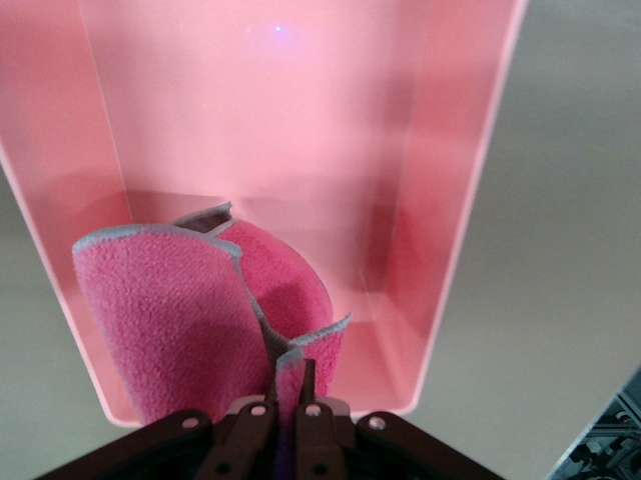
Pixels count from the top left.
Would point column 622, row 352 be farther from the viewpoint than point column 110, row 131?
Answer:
Yes.
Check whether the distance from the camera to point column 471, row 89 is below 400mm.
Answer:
Yes.
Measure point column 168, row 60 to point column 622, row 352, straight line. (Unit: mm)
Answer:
565mm.
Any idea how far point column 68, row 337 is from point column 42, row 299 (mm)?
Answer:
49mm.
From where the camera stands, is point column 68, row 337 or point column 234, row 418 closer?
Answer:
Point column 234, row 418.
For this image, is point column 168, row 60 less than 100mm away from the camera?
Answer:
No.
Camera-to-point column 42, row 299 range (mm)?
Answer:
349mm.
